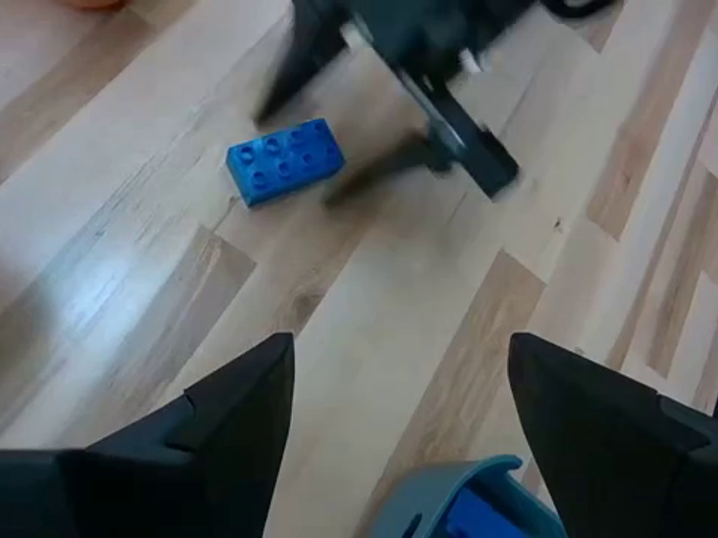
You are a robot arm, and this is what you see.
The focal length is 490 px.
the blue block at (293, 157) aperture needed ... 35 mm
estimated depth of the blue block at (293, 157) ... 287 mm
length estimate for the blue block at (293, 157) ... 64 mm
